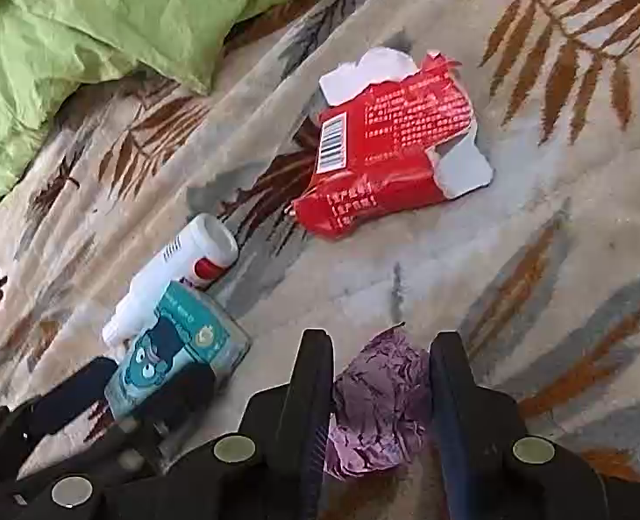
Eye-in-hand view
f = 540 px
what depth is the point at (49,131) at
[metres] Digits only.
0.577
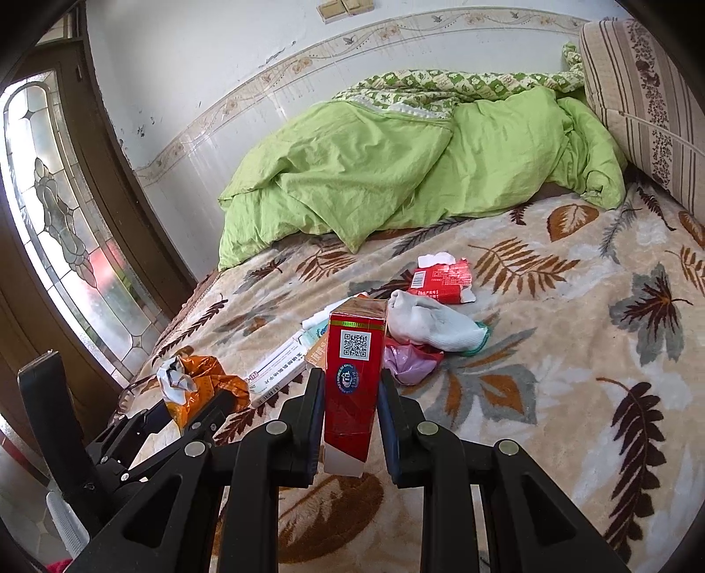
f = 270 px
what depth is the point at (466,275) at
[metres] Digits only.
0.325
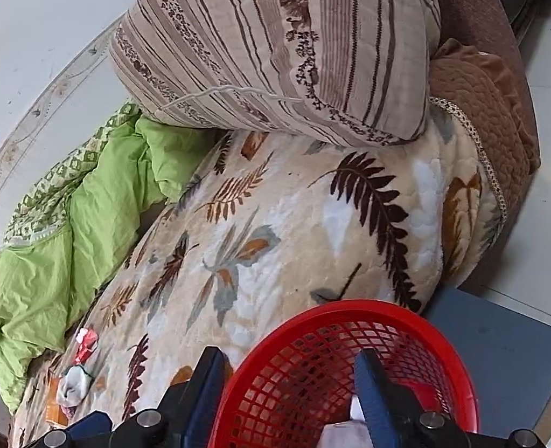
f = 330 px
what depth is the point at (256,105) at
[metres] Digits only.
0.469
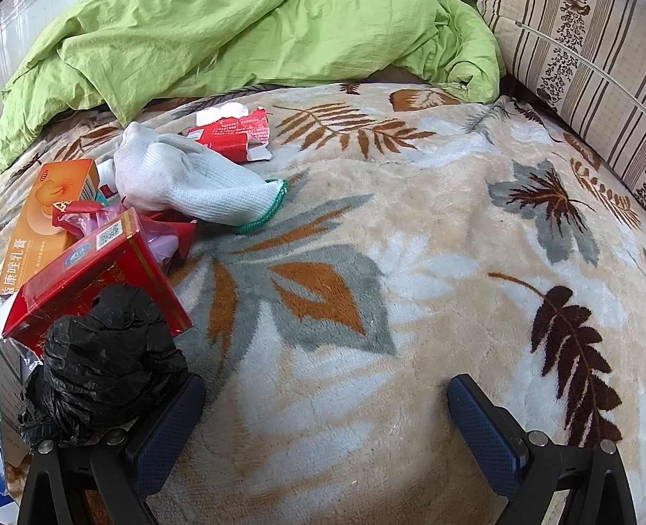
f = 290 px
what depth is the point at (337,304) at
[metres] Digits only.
0.127
